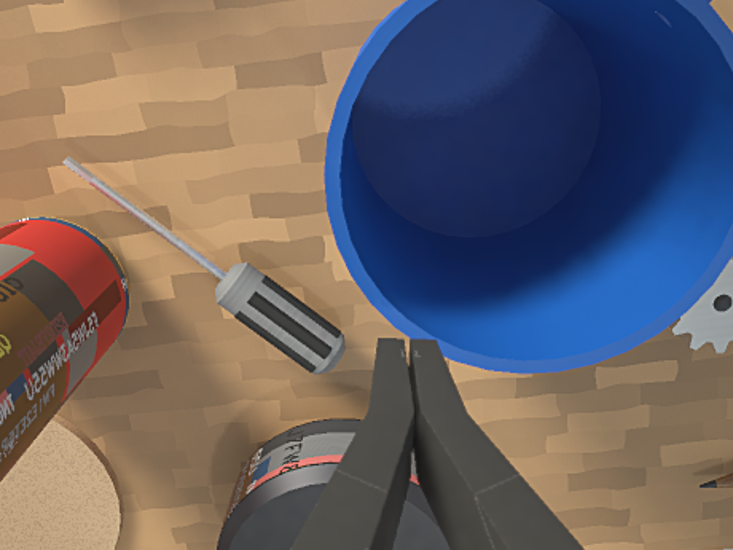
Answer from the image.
Question: Q: distance between the spot at pixel (105,5) and the gear at (730,305) in millimeters? Leave out the unit.
Answer: 215

Question: What's the depth of the mug at (556,141) in this frame in millimeters? Leave out the unit.
Answer: 217

Question: Does the gap between the lens and the screwdriver at (250,295) exceed 600 millimetres? Return a boolean.
Answer: false

